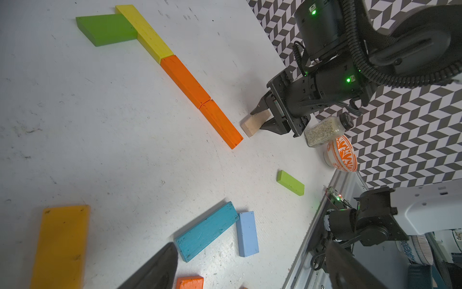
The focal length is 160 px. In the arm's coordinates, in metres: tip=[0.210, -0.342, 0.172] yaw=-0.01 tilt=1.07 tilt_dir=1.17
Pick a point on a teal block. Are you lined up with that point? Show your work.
Teal block: at (196, 239)
Going straight down, the gripper lands at: (175, 243)
Offset right in the picture: about 0.023 m
Offset up in the picture: about 0.004 m
Picture right, in the arm's axes = (cos(yaw), sin(yaw)) = (cos(-0.01), sin(-0.01)) = (1.000, -0.010)
Picture up, in the arm's axes = (-sin(yaw), cos(yaw)) = (0.010, 1.000)
Move = offset right * picture right + offset up * picture up = 0.023 * (1.000, -0.010) + 0.004 * (0.010, 1.000) = (0.023, 0.004) m
New position = tip + move = (0.210, -0.342) + (0.023, 0.004) = (0.233, -0.338) m
Length of the move = sqrt(0.023^2 + 0.004^2) = 0.023 m
Lined up (within 0.02 m)? 0.023 >= 0.02, so no
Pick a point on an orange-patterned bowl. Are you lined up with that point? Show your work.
Orange-patterned bowl: at (339, 154)
Going straight down, the gripper lands at: (175, 243)
Offset right in the picture: about 0.368 m
Offset up in the picture: about 0.193 m
Picture right, in the arm's axes = (cos(yaw), sin(yaw)) = (cos(-0.01), sin(-0.01)) = (1.000, -0.010)
Picture up, in the arm's axes = (-sin(yaw), cos(yaw)) = (0.010, 1.000)
Move = offset right * picture right + offset up * picture up = 0.368 * (1.000, -0.010) + 0.193 * (0.010, 1.000) = (0.370, 0.189) m
New position = tip + move = (0.210, -0.342) + (0.370, 0.189) = (0.580, -0.153) m
Length of the move = sqrt(0.370^2 + 0.189^2) = 0.415 m
Lined up (within 0.02 m)? 0.415 >= 0.02, so no
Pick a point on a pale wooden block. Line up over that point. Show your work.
Pale wooden block: at (251, 125)
Going straight down, the gripper lands at: (175, 243)
Offset right in the picture: about 0.111 m
Offset up in the picture: about 0.202 m
Picture right, in the arm's axes = (cos(yaw), sin(yaw)) = (cos(-0.01), sin(-0.01)) = (1.000, -0.010)
Picture up, in the arm's axes = (-sin(yaw), cos(yaw)) = (0.010, 1.000)
Move = offset right * picture right + offset up * picture up = 0.111 * (1.000, -0.010) + 0.202 * (0.010, 1.000) = (0.113, 0.201) m
New position = tip + move = (0.210, -0.342) + (0.113, 0.201) = (0.323, -0.141) m
Length of the move = sqrt(0.113^2 + 0.201^2) = 0.231 m
Lined up before moving (within 0.02 m)? 0.231 >= 0.02, so no
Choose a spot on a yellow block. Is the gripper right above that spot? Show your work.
Yellow block: at (150, 39)
Going straight down, the gripper lands at: (175, 243)
Offset right in the picture: about -0.097 m
Offset up in the picture: about 0.270 m
Picture right, in the arm's axes = (cos(yaw), sin(yaw)) = (cos(-0.01), sin(-0.01)) = (1.000, -0.010)
Picture up, in the arm's axes = (-sin(yaw), cos(yaw)) = (0.010, 1.000)
Move = offset right * picture right + offset up * picture up = -0.097 * (1.000, -0.010) + 0.270 * (0.010, 1.000) = (-0.094, 0.271) m
New position = tip + move = (0.210, -0.342) + (-0.094, 0.271) = (0.116, -0.071) m
Length of the move = sqrt((-0.094)^2 + 0.271^2) = 0.287 m
Lined up (within 0.02 m)? 0.287 >= 0.02, so no
